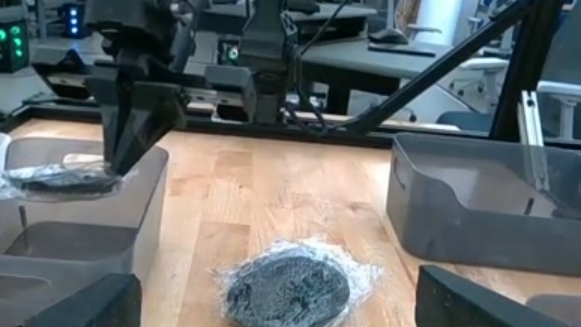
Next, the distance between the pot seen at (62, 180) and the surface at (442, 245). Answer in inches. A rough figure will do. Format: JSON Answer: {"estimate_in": 13}
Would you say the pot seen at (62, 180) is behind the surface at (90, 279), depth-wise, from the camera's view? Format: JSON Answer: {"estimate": true}
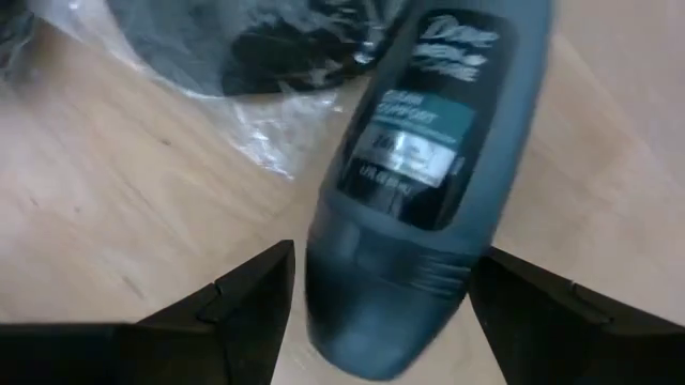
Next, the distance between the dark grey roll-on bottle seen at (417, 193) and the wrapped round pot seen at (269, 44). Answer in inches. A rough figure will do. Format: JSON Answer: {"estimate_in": 3}
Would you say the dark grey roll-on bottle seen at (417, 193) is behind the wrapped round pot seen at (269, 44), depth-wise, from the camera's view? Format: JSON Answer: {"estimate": false}
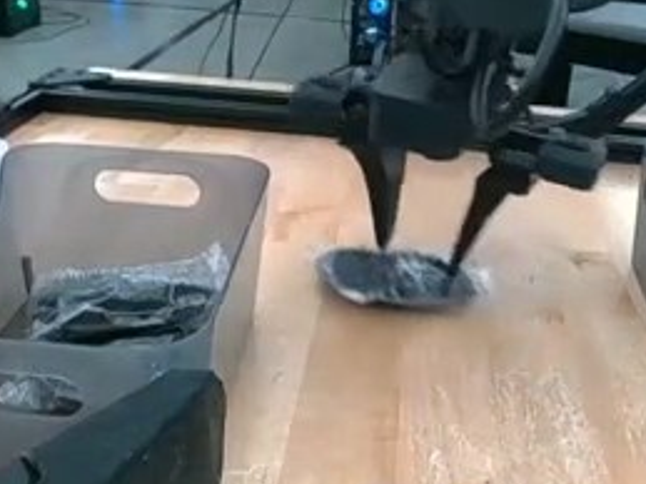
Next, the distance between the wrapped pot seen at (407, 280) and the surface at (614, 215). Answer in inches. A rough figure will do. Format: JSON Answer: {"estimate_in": 9}
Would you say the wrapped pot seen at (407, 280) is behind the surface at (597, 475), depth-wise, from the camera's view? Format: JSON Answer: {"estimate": true}
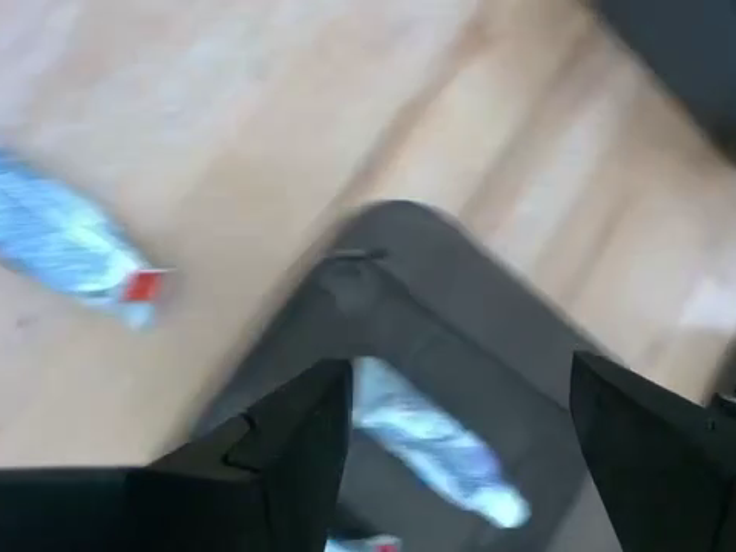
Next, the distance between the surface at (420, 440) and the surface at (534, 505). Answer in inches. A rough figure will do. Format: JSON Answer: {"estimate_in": 3}
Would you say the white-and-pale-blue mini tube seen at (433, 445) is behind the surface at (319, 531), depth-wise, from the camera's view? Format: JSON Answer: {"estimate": true}
